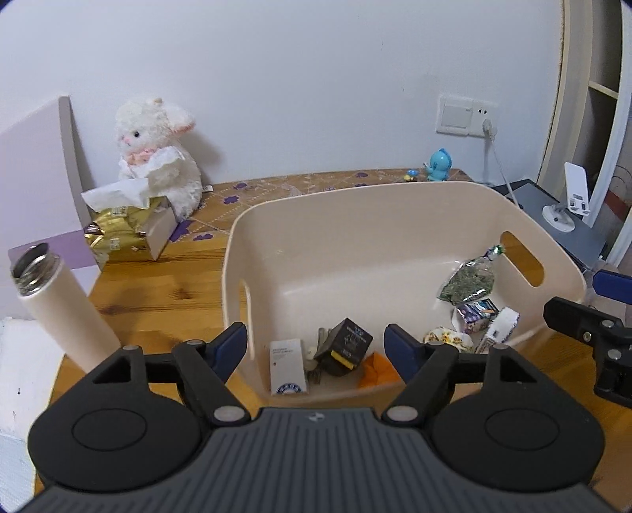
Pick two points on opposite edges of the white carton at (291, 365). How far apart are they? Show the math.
True span ~ 3.2 cm
Opposite edges: (269, 367), (304, 365)
Apparent span = sqrt((304 - 269)**2 + (367 - 365)**2) = 35 px
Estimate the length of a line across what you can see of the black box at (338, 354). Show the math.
True span ~ 5.1 cm
Opposite edges: (326, 371), (360, 327)
Apparent span = sqrt((360 - 326)**2 + (371 - 327)**2) = 56 px
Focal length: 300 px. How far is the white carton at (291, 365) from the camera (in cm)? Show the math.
Depth = focal length * true span / apparent span = 300 * 3.2 / 35 = 27.4 cm
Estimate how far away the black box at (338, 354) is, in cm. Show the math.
Depth = focal length * true span / apparent span = 300 * 5.1 / 56 = 27.3 cm
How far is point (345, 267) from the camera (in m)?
0.356
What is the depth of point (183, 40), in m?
0.388
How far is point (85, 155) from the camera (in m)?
0.482
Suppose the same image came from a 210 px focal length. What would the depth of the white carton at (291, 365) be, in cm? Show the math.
Depth = focal length * true span / apparent span = 210 * 3.2 / 35 = 19.2 cm
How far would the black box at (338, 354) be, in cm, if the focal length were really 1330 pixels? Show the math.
Depth = focal length * true span / apparent span = 1330 * 5.1 / 56 = 121.1 cm
